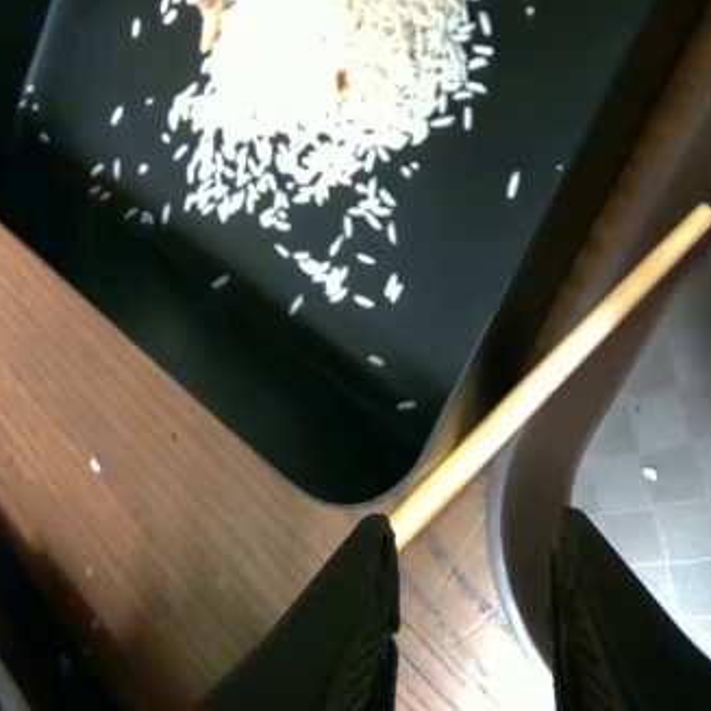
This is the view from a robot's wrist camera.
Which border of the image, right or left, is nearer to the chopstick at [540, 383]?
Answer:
Right
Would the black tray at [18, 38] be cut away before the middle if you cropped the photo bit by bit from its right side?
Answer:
No
